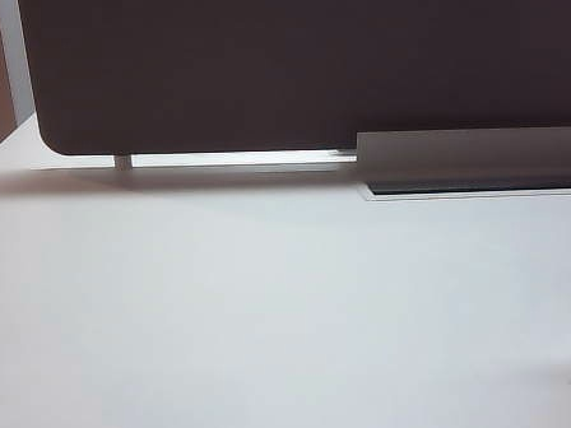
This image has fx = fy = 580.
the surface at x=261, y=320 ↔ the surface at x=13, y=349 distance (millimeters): 184
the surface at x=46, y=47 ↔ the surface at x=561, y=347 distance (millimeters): 640
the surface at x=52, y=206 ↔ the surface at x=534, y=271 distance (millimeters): 517
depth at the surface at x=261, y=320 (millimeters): 452
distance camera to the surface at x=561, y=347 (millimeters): 428
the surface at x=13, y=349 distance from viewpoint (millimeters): 406
